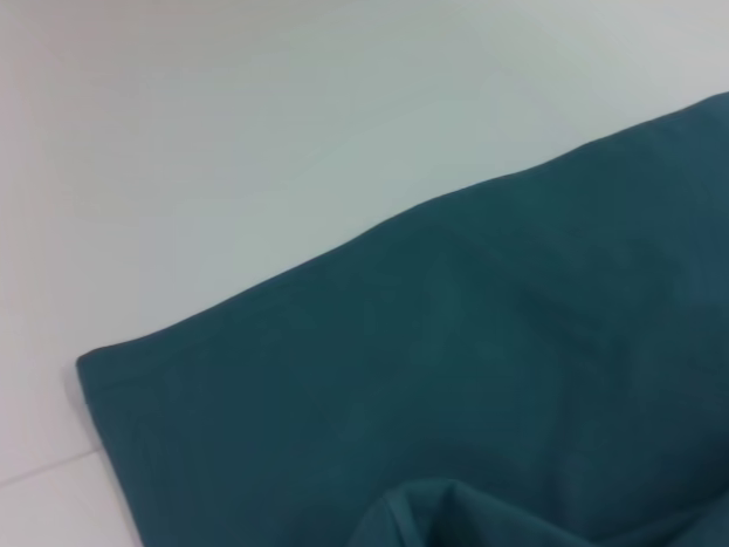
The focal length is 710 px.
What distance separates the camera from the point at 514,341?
0.345m

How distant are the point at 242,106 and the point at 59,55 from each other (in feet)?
0.557

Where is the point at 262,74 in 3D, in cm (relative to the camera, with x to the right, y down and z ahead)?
(-7.4, -14.5, 52.0)

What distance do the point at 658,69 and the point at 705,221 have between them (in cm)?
15.7

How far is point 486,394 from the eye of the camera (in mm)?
325

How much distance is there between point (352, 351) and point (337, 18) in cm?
32.6

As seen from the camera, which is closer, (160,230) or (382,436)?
(382,436)

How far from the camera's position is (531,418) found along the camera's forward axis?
0.315 metres

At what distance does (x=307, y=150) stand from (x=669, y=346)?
0.244 meters

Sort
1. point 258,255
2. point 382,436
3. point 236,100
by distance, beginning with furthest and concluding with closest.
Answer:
point 236,100 → point 258,255 → point 382,436

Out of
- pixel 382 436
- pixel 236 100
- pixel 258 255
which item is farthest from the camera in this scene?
pixel 236 100

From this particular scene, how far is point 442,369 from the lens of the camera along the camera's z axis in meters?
0.335

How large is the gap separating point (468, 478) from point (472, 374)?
0.053 m

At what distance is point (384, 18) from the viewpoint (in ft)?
1.852

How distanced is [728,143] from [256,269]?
11.60 inches

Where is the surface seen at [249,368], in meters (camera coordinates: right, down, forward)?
(-0.055, 0.046, 0.342)

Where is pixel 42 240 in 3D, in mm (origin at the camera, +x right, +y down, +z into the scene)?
(-186, -19, 414)

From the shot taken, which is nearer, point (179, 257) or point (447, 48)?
point (179, 257)

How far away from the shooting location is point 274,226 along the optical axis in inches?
16.19

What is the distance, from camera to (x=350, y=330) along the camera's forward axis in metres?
0.353

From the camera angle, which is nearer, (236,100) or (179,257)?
(179,257)

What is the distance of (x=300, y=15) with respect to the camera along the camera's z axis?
1.869 ft

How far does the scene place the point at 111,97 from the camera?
511 millimetres
